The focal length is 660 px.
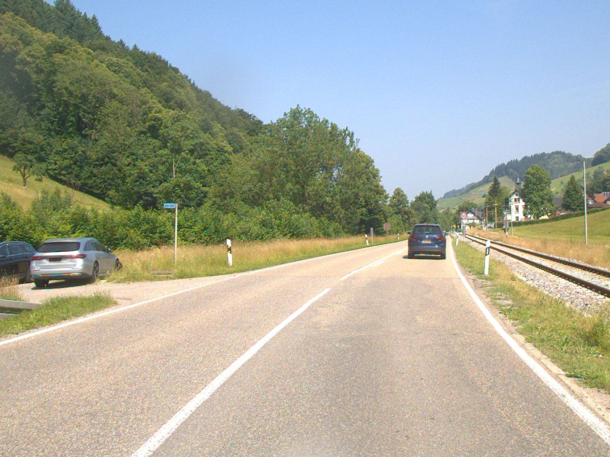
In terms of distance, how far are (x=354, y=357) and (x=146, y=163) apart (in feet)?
225

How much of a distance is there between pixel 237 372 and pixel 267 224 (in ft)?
209

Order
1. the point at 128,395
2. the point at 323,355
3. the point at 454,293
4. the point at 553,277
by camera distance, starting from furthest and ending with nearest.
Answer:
the point at 553,277 > the point at 454,293 > the point at 323,355 > the point at 128,395

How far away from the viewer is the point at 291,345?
8.90 metres

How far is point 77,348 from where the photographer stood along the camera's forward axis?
8.68m

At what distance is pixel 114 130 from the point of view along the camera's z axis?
71331mm

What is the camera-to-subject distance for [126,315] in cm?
1198

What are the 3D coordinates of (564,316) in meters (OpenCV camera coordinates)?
(4.42, 1.42, 11.12)

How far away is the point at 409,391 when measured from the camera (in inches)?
251

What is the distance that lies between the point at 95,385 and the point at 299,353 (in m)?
2.66

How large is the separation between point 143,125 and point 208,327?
68716 millimetres

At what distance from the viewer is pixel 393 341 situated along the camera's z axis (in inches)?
367

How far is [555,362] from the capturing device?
25.7 feet

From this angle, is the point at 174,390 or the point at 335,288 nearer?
the point at 174,390

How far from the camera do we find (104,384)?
261 inches

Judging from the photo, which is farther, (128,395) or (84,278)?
(84,278)

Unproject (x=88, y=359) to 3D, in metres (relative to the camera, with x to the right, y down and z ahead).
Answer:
(-2.56, 1.48, 8.01)

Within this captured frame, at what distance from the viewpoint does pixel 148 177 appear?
240 ft

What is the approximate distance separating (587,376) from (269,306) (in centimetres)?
770

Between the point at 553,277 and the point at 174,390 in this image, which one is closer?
the point at 174,390

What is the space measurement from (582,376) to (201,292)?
10.8m

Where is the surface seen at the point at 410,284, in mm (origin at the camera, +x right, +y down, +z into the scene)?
(2923, 1466, 18201)

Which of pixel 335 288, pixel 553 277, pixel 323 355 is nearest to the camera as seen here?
pixel 323 355
